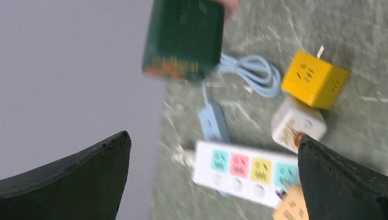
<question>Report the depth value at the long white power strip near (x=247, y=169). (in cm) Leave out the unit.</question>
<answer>44.1</answer>
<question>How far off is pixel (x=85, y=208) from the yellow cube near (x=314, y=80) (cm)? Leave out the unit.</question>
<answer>32.1</answer>
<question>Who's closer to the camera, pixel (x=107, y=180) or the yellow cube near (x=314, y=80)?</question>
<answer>pixel (x=107, y=180)</answer>
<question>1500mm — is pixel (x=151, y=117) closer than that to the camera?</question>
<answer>yes</answer>
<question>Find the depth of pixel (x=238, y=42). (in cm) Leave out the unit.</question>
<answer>54.8</answer>
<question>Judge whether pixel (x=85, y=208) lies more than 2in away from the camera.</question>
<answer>yes</answer>
